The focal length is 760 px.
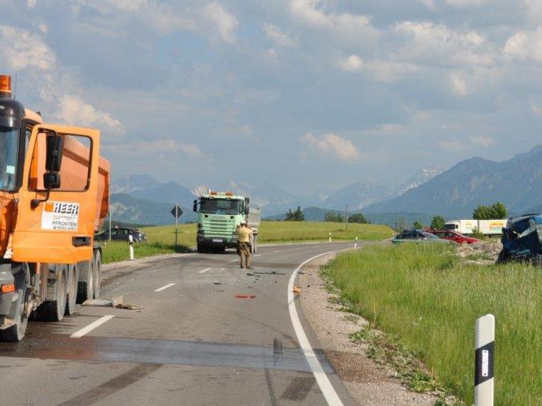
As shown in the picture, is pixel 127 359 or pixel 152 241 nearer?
pixel 127 359

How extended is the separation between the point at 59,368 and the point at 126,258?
26239 mm

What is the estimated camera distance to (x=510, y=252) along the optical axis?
2851 centimetres

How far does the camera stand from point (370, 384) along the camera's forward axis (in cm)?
873

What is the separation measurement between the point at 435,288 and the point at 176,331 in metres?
7.82

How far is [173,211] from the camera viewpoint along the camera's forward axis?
47386 millimetres

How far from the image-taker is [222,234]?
41.2 meters

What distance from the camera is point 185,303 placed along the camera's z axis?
54.9 ft

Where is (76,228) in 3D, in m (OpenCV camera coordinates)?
(-2.74, 0.36, 10.75)

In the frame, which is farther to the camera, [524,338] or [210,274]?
[210,274]

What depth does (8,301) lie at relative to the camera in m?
9.70

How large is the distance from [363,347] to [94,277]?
25.0 ft

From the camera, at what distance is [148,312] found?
14846 millimetres

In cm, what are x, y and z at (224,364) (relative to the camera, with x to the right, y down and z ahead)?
(-58, 203, 956)

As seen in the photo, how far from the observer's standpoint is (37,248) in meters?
10.1

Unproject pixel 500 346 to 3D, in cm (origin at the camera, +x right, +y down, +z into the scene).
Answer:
(333, 207, 1092)

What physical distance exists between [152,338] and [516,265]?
17146 millimetres

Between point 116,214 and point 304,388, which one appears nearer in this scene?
point 304,388

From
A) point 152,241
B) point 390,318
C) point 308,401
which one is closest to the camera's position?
point 308,401

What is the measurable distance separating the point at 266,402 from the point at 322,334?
5386mm

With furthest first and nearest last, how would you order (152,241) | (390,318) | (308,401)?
(152,241)
(390,318)
(308,401)

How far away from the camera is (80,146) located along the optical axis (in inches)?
506

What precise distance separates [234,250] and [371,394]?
134 feet
